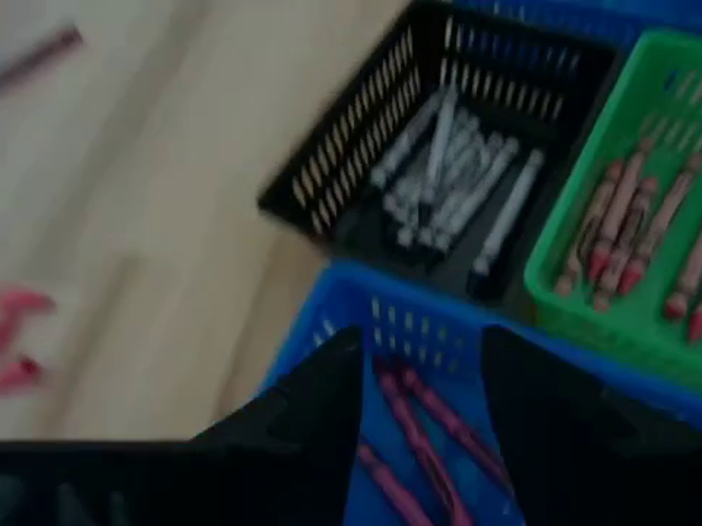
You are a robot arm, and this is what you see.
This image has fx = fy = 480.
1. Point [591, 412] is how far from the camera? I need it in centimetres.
6.3
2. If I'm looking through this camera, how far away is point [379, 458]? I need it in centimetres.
19.4
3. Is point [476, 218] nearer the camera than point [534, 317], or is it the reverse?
point [534, 317]
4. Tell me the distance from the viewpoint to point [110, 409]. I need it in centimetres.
22.9
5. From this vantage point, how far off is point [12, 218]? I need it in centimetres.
29.3
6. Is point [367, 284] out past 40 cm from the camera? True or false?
False
